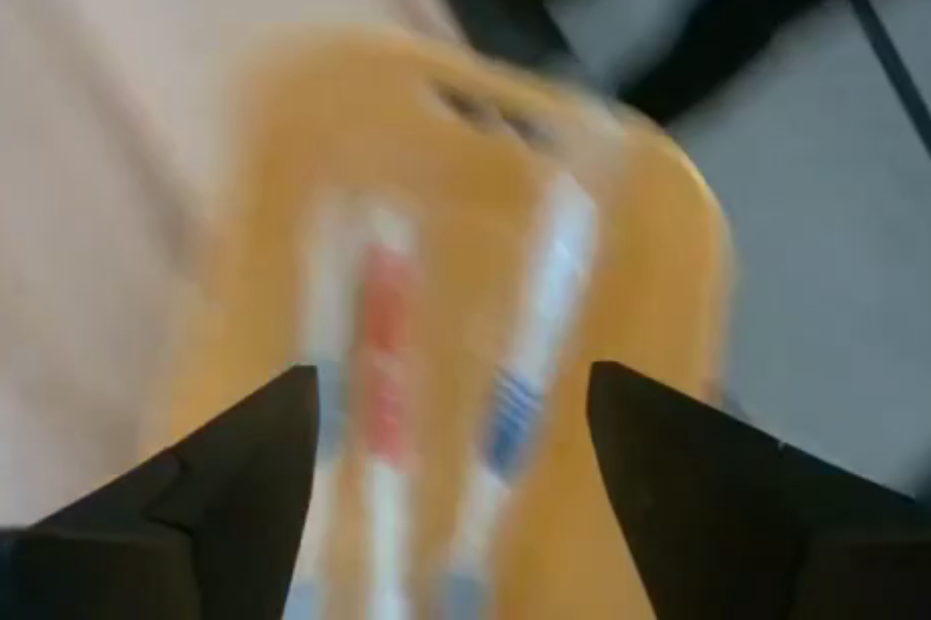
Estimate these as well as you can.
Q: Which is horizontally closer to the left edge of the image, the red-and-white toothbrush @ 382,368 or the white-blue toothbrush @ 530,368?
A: the red-and-white toothbrush
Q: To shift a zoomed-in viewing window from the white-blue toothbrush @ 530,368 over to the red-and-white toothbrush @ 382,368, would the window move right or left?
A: left
